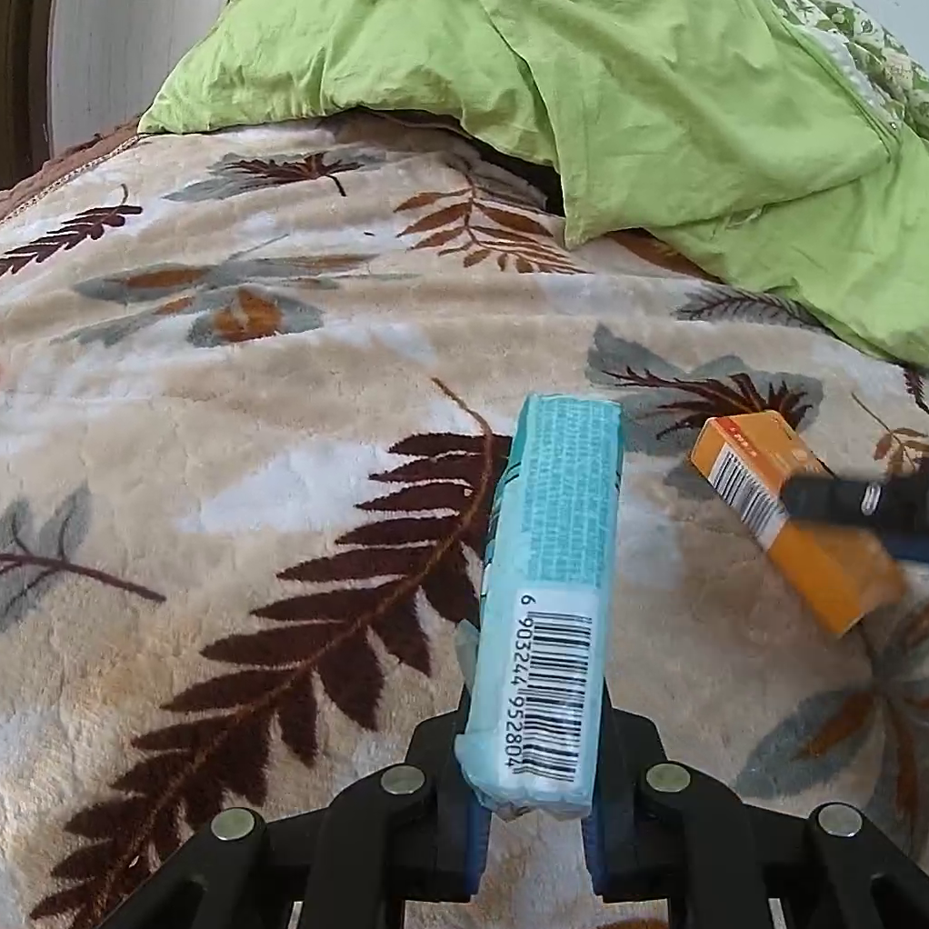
Question: If the orange box seen at 756,474 were pushed to the long light-blue packet seen at 552,594, would it move closer to the viewer or farther from the viewer?
Answer: closer

Question: which way does the orange box seen at 756,474 need to move to get to the long light-blue packet seen at 552,594? left or right?
Answer: left

Question: Is the long light-blue packet seen at 552,594 under 0.9 centimeters wide? Return a boolean.
Answer: false

